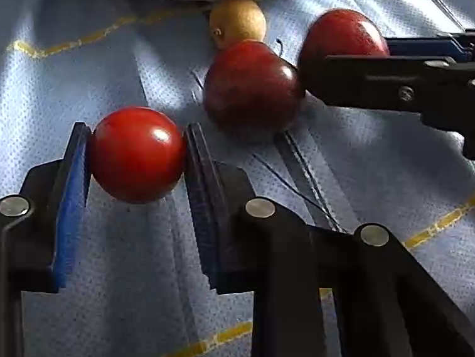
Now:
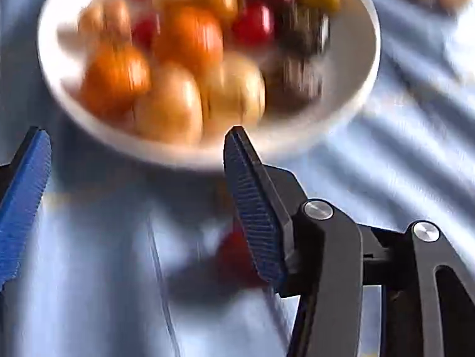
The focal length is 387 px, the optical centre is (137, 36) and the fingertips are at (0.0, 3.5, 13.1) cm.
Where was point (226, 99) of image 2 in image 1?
out of view
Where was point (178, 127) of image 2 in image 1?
out of view
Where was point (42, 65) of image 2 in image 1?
out of view
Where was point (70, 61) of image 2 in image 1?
out of view
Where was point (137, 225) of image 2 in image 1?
[123, 71]
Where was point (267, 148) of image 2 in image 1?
out of view
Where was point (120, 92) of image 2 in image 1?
out of view
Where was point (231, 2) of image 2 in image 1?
out of view
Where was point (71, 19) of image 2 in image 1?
out of view
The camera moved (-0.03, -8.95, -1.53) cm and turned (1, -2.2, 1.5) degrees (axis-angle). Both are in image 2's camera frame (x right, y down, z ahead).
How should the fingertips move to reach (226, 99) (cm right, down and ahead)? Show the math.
In image 1: out of view, so can't triangulate
Estimated depth ≈ 20.7 cm
Right of the camera ≈ 4.9 cm
Down from the camera ≈ 3.5 cm
Offset = (right, down, depth) - fingertips = (4.9, 3.5, 20.7) - (0.0, 3.5, 13.1) = (4.9, 0.0, 7.6) cm
Between the fingers? no
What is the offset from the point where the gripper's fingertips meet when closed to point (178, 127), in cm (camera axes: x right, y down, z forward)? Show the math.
In image 1: out of view, so can't triangulate
Estimated depth ≈ 20.0 cm
Right of the camera = (x - centre x) × depth / focal length = (178 - 137) × 20.0 / 387 = 2.1 cm
Down from the camera = (y - centre y) × depth / focal length = (127 - 36) × 20.0 / 387 = 4.7 cm
Offset = (right, down, depth) - fingertips = (2.1, 4.7, 20.0) - (0.0, 3.5, 13.1) = (2.1, 1.2, 6.9) cm
Between the fingers? no
